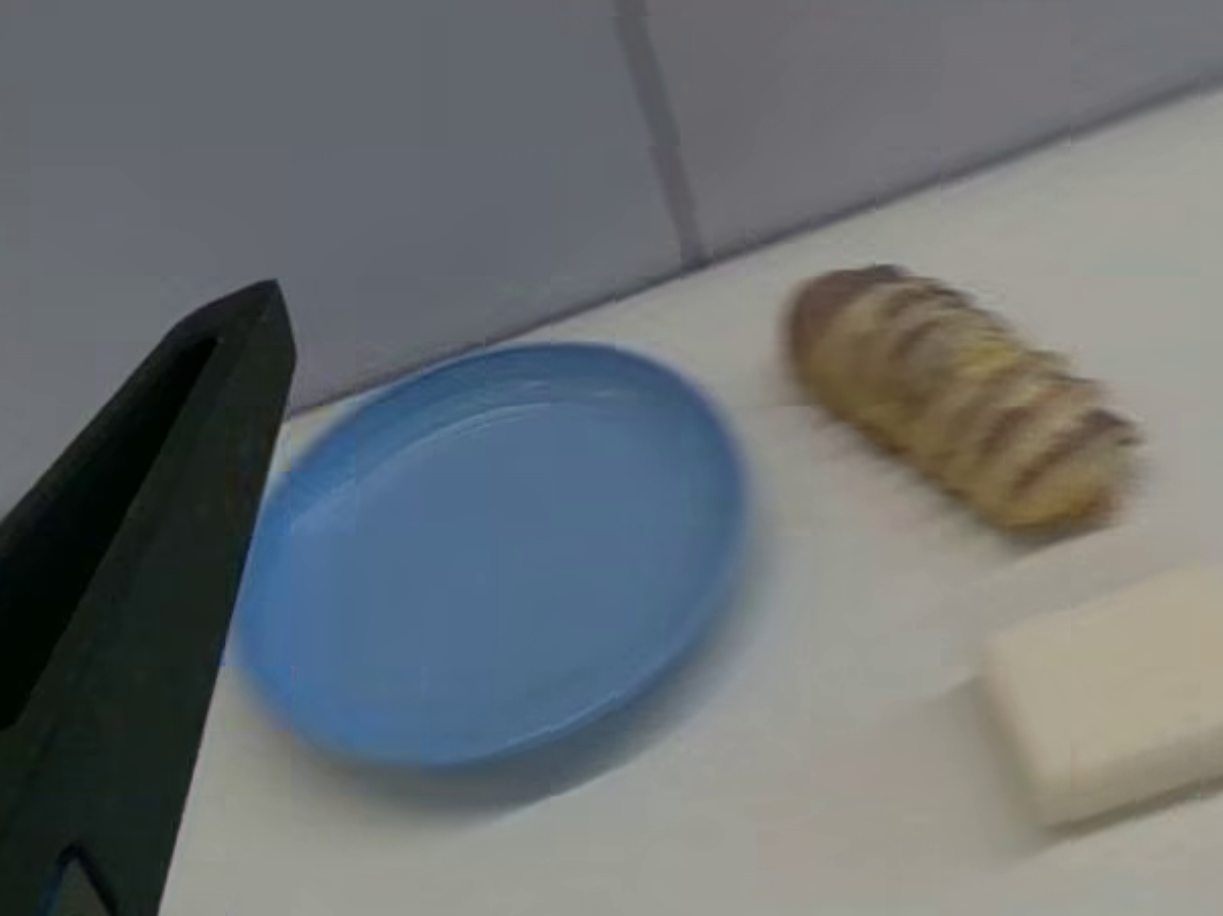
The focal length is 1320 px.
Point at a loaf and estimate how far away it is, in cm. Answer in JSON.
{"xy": [961, 399], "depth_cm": 47.0}
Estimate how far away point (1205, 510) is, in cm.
46.1
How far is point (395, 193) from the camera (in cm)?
55.9
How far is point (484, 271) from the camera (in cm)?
59.7
